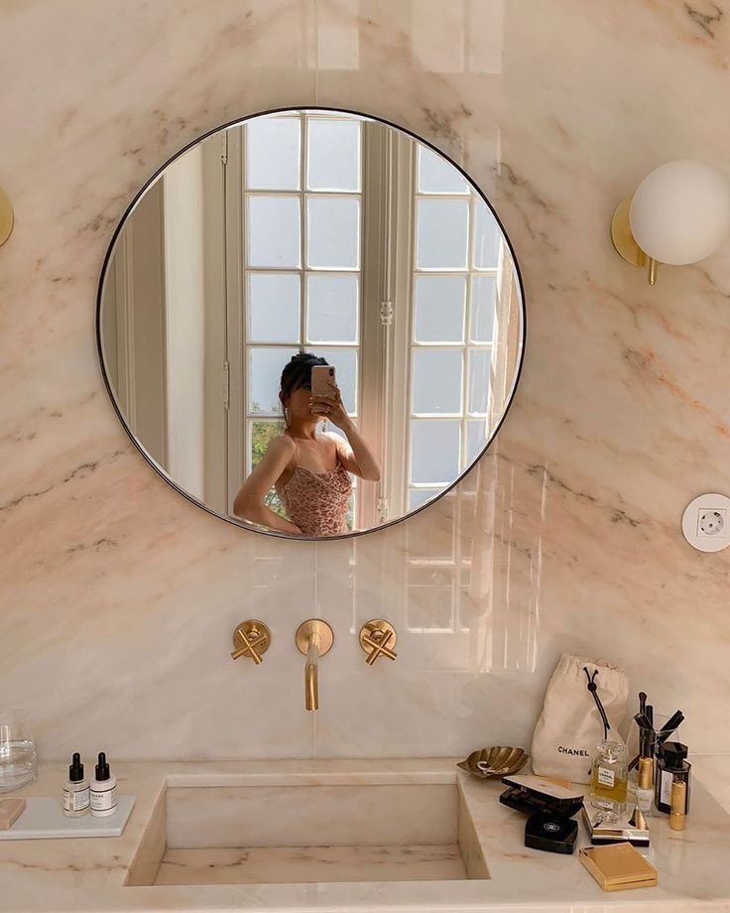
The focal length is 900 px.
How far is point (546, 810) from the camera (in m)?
1.339
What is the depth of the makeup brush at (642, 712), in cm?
144.1
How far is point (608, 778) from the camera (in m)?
1.378
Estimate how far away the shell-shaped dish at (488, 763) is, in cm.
151.8
